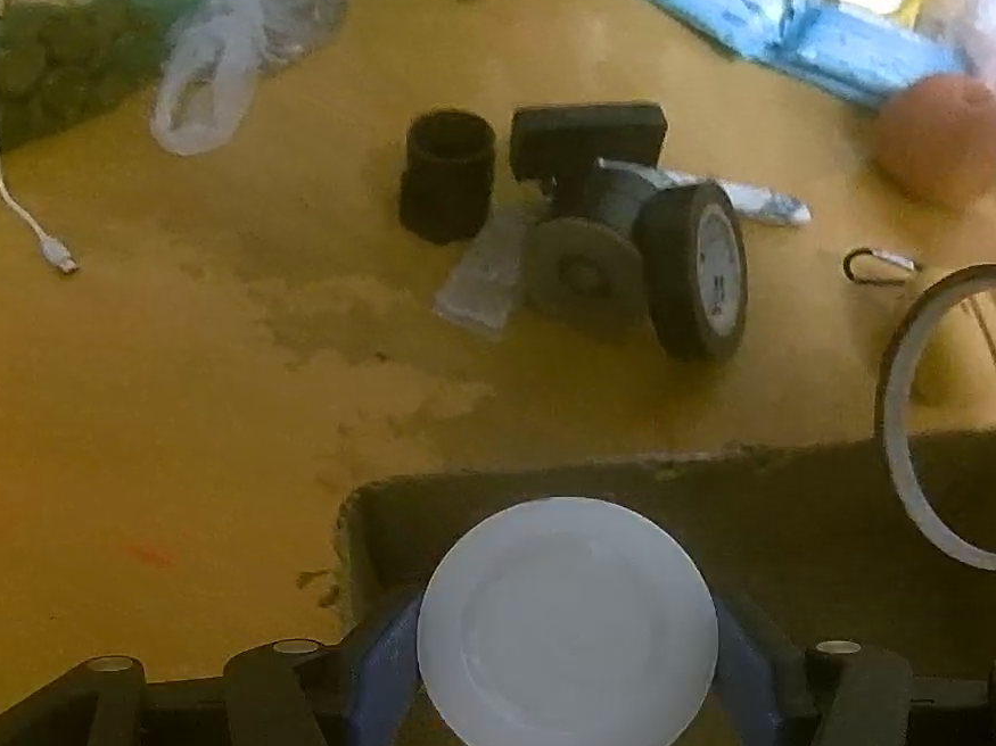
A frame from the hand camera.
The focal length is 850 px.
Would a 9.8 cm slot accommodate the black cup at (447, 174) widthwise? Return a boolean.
true
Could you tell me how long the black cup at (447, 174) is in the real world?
about 6.2 cm
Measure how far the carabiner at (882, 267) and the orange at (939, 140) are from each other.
about 8.4 cm
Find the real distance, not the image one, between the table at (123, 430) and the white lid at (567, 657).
about 24.4 cm
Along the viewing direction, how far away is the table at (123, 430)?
about 30.0 cm
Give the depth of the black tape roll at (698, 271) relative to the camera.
about 31.1 cm
